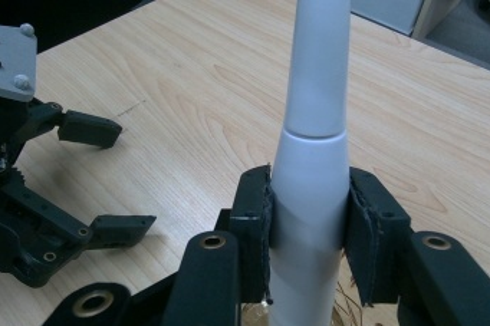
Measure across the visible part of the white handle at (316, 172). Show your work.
Real span ~ 2.1 cm
Edges: (272, 171), (348, 173)
Apparent span = sqrt((348 - 272)**2 + (173 - 171)**2) = 76 px
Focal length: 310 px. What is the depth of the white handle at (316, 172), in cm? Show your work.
Distance from the camera = focal length * real span / apparent span = 310 * 2.1 / 76 = 8.6 cm
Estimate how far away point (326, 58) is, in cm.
7.4
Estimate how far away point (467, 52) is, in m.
1.30
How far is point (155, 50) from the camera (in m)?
0.34
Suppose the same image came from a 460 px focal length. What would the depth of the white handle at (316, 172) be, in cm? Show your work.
Distance from the camera = focal length * real span / apparent span = 460 * 2.1 / 76 = 12.7 cm
